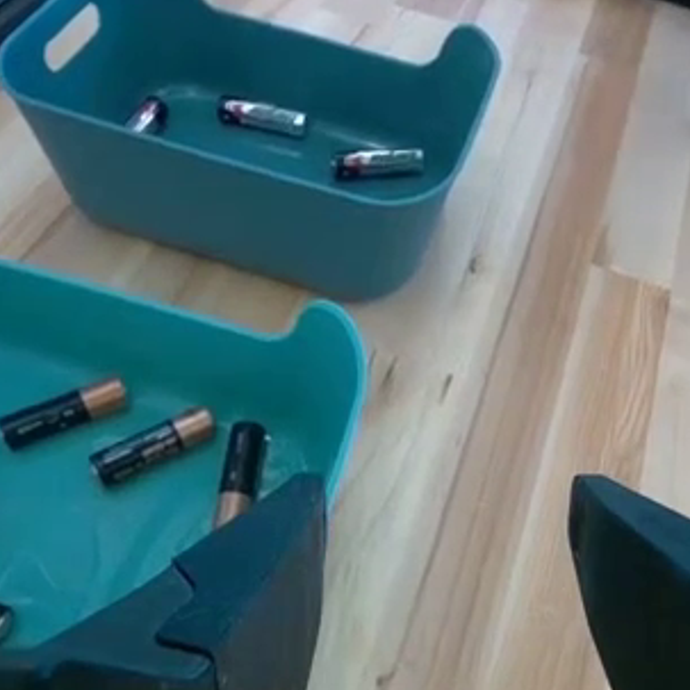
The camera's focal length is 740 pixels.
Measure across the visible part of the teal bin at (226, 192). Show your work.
Actual size ~ 21.9 cm
Edge pixels: (10, 39), (453, 177)
Size in the image = sqrt((453 - 10)**2 + (177 - 39)**2) = 464 px
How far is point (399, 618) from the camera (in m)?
0.279
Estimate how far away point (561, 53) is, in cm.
50.2
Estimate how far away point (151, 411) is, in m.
0.310
